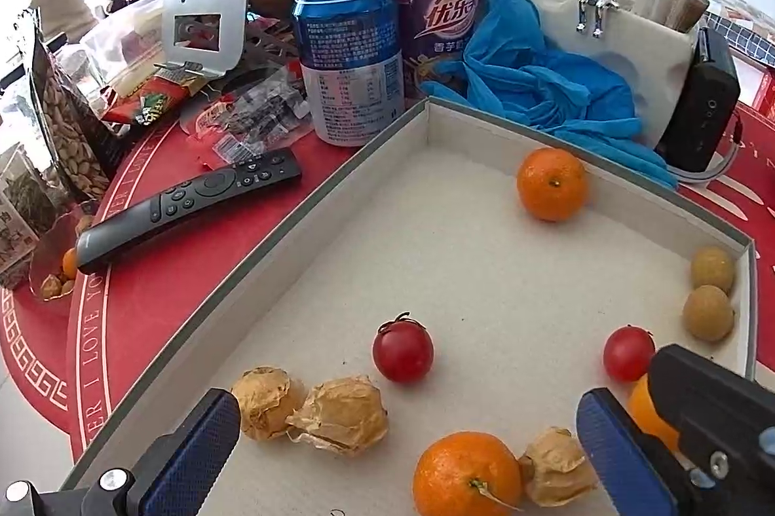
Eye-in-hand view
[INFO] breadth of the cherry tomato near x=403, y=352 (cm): 2.2
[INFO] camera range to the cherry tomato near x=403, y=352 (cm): 14.0
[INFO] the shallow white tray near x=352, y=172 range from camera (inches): 7.4
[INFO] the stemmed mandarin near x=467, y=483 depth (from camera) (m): 0.102
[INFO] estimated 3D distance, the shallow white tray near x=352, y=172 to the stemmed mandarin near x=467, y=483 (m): 0.145
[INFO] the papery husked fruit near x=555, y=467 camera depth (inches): 4.3
